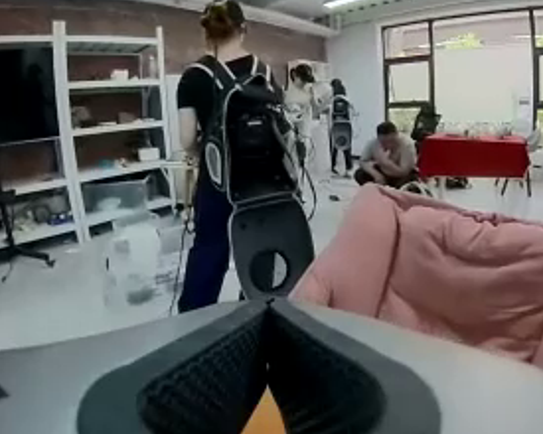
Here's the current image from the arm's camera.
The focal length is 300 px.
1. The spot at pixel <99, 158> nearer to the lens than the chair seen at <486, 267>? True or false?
false
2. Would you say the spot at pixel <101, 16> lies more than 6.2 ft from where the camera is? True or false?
true
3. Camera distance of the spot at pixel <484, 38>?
~10.8 ft
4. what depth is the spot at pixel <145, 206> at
~9.3 ft
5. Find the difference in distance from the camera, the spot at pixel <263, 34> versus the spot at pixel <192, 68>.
~9.9 ft
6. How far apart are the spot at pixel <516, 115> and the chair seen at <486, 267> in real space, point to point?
~14.9 ft
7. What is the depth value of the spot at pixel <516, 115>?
~11.3 ft
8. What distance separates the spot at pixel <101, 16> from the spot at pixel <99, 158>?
~5.2 ft
